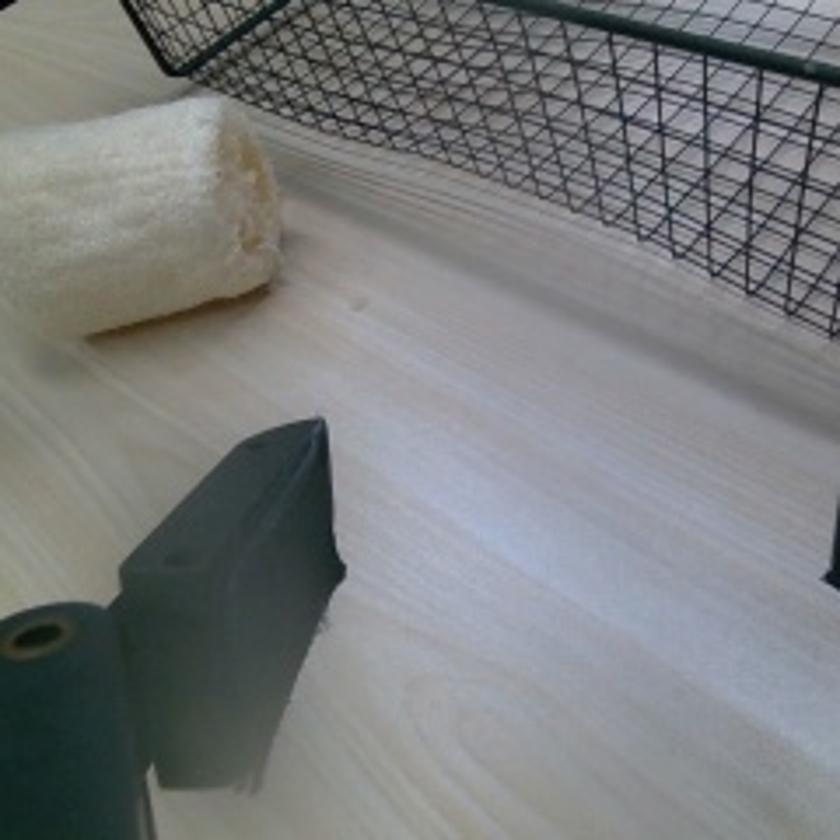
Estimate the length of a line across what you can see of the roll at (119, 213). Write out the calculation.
Actual span ≈ 6.0 cm
Endpoints: (101, 121), (141, 320)
Span in the image = √((141 − 101)² + (320 − 121)²) = 203 px
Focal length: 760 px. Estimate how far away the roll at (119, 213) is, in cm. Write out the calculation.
Distance from the camera = focal length × actual span ÷ span in the image = 760 × 6.0 ÷ 203 = 22.5 cm
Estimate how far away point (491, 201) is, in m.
0.259
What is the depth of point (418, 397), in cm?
21.7
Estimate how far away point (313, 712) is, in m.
0.170
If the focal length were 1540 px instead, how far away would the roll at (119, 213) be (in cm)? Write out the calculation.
Distance from the camera = focal length × actual span ÷ span in the image = 1540 × 6.0 ÷ 203 = 45.5 cm
